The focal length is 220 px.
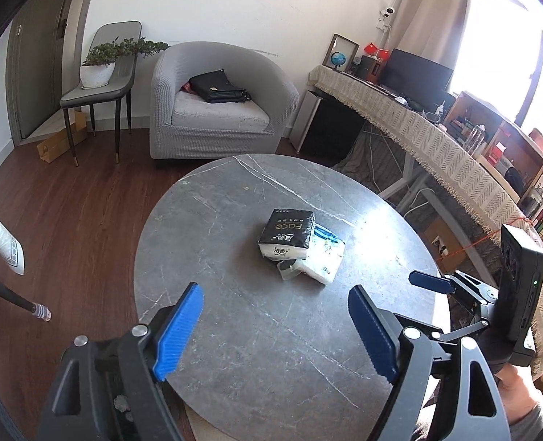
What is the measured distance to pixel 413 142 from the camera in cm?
80.7

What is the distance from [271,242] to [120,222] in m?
0.851

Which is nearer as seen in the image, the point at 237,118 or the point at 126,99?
the point at 237,118

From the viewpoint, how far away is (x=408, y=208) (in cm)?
112.7

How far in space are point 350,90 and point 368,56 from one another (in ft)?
2.025

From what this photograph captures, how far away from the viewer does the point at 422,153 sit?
0.769 metres

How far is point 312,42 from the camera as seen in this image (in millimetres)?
1218

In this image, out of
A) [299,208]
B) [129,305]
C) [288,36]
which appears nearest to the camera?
[299,208]

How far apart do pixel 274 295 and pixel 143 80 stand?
1562 mm

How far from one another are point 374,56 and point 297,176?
1.686 m

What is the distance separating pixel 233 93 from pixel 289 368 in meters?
1.220

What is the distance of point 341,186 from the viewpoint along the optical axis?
42.9cm

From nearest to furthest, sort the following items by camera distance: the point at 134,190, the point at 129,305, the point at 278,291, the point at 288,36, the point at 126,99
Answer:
1. the point at 278,291
2. the point at 129,305
3. the point at 134,190
4. the point at 126,99
5. the point at 288,36

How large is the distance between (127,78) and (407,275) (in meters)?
1.520

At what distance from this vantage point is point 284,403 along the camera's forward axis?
0.145 meters

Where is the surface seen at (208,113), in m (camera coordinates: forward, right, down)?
(0.906, -0.285, -0.490)

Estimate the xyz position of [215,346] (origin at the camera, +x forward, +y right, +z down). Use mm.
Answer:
(169, -50, 110)

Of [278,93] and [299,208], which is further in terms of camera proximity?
[278,93]

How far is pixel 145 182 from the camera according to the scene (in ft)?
3.261

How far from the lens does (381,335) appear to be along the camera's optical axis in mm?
71

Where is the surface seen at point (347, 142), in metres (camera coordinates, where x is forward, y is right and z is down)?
(1.647, 0.612, -0.634)

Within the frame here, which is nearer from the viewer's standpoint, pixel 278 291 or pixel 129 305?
pixel 278 291

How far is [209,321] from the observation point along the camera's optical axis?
0.184m
